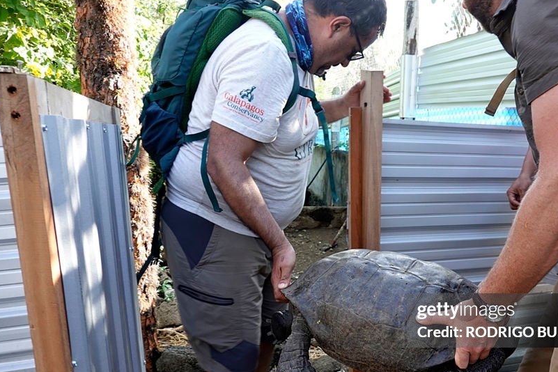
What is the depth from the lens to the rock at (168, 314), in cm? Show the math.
Edges: (169, 300), (169, 327)
Physical size across the line of sight ≈ 27.9 cm
Size in pixels = 327 − 300 = 27 px
Focal length ≈ 490 px
Distance from the camera = focal length × physical size / size in pixels = 490 × 27.9 / 27 = 506.3 cm
